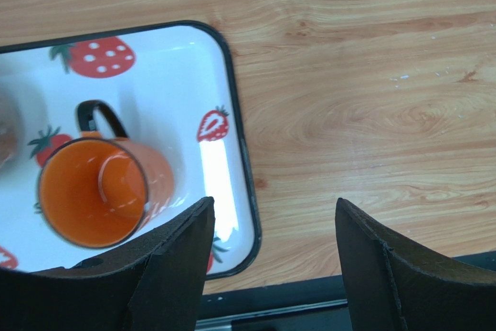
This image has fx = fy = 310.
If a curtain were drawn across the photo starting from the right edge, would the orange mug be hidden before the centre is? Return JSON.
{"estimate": "no"}
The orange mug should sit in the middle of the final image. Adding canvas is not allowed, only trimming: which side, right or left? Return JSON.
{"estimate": "right"}
